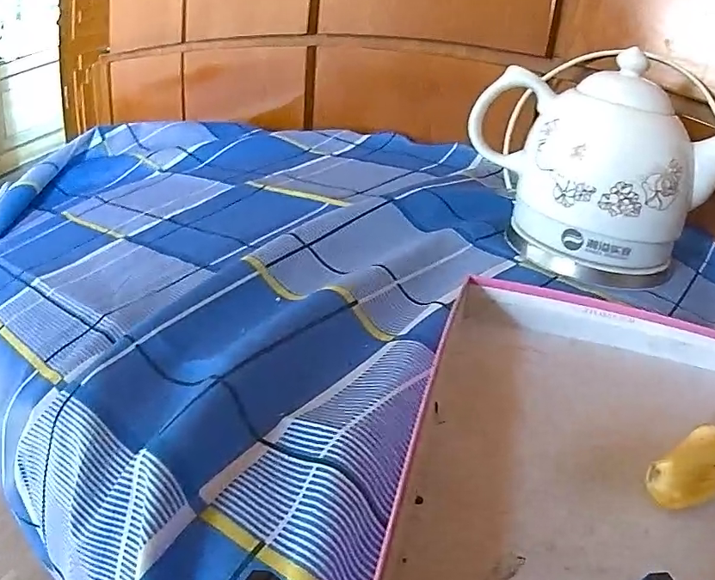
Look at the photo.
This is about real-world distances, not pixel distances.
Q: how far away is the spot at (492, 314) from the spot at (660, 426)
Roughly is fine.
A: My estimate is 124 millimeters.
Q: Depth check: which is nearer the camera, the spot at (172, 29) or the spot at (43, 527)?
A: The spot at (43, 527).
Q: Estimate how far the spot at (172, 29) lies from the spot at (517, 210) in the physical scene. Roughly is fine.
A: Close to 901 millimeters.
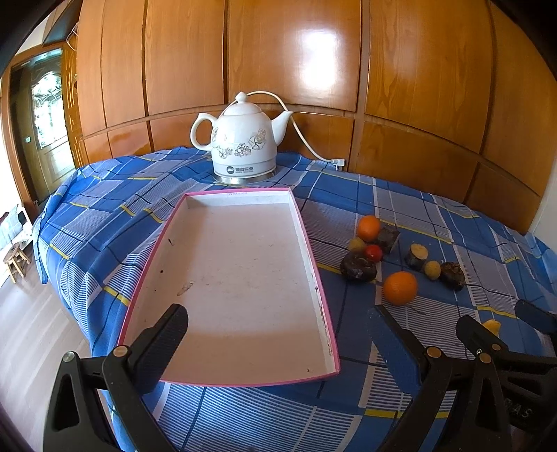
Q: how far away is the spot at (204, 95) from the spot at (298, 246)
Roughly is fine.
A: My estimate is 581 millimeters.
Q: Depth check: which is nearer the camera, the spot at (204, 95) or the spot at (249, 182)?
A: The spot at (249, 182).
Q: Estimate how far the spot at (144, 117) lies from the spot at (175, 112) in the physical scene. Roughly is fine.
A: Close to 185 millimeters.
